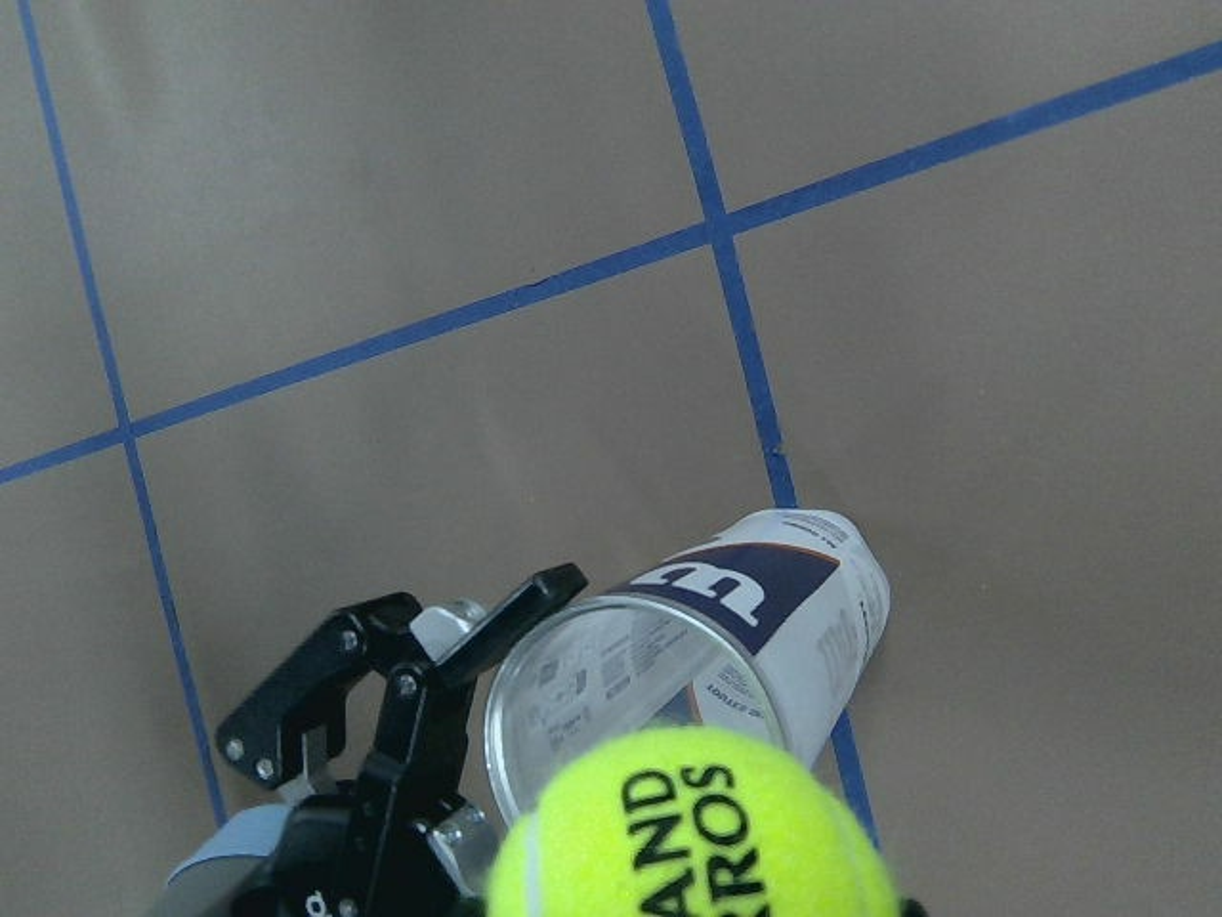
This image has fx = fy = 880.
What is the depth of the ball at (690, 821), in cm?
13.5
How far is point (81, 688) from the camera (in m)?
0.582
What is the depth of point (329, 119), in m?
0.464
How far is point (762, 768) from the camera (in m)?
0.135
